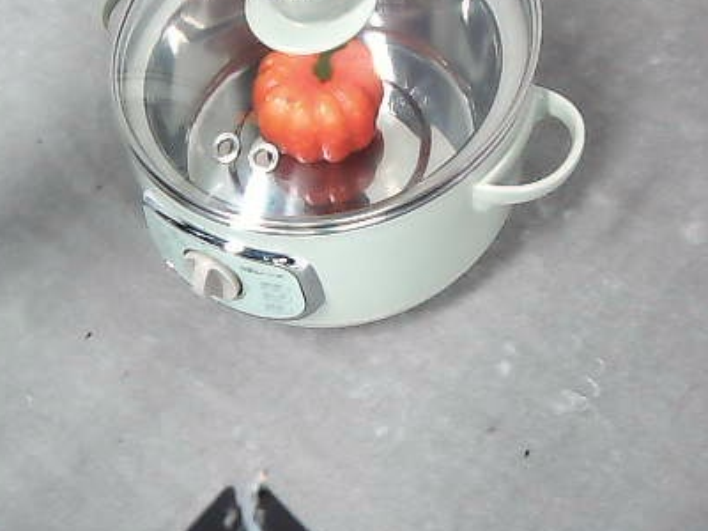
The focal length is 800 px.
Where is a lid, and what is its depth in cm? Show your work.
Position in the image: (314, 39)
Opposite edges: (114, 81), (530, 81)
Span in pixels = 530 - 114 = 416 px
True span ~ 23.4 cm
Distance from the camera = focal length * true span / span in pixels = 800 * 23.4 / 416 = 45.0 cm
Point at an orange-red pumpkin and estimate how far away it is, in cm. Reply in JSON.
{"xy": [317, 103], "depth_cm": 47.3}
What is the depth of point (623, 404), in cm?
48.2
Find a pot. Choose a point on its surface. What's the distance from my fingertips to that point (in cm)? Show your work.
Where the fingertips would meet: at (245, 507), depth ~ 13.4 cm
Pot: at (374, 278), depth ~ 45.0 cm
Ahead = object depth - fingertip depth = 45.0 - 13.4 = 31.6 cm
Right of the fingertips ~ 7.3 cm
Down from the fingertips ~ -6.8 cm
Straight-line distance = sqrt(ahead**2 + right**2 + down**2) = sqrt(31.6**2 + 7.3**2 + (-6.8)**2) = 33.1 cm
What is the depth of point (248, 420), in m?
0.518
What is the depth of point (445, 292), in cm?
52.9
